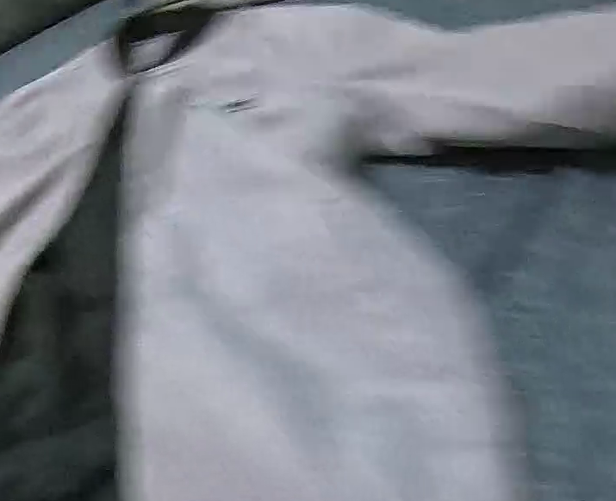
1. For this image, is the camera closer to the surface at (408, 427) or not, when compared with the surface at (227, 204)? True or false?
True
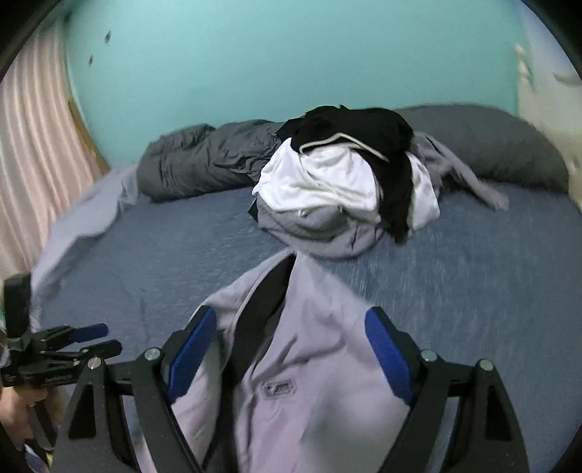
2. For this image, is the camera closer to the surface at (107, 322) or not, when compared with the surface at (121, 230)? True or false?
True
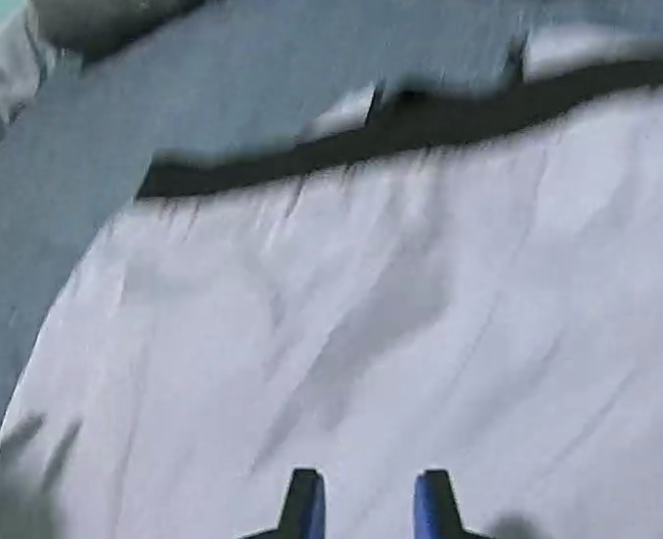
3. For this image, is the camera closer to the surface at (428, 261) or not, when compared with the surface at (446, 420)? True or false?
False
